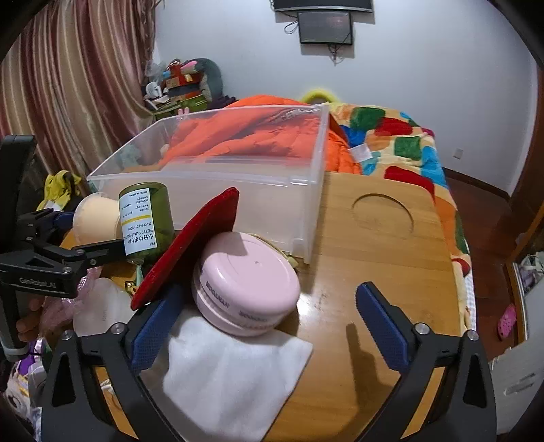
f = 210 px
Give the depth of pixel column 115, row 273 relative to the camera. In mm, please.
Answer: About 171 mm from the camera.
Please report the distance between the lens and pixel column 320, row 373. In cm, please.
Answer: Approximately 10.6 cm.
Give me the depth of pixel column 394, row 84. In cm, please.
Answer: It's about 111.1 cm away.
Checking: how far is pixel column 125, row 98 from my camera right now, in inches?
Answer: It's about 50.2 in away.
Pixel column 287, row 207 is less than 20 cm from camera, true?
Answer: Yep
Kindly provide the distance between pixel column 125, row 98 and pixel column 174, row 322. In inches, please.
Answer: That's roughly 81.3 in.
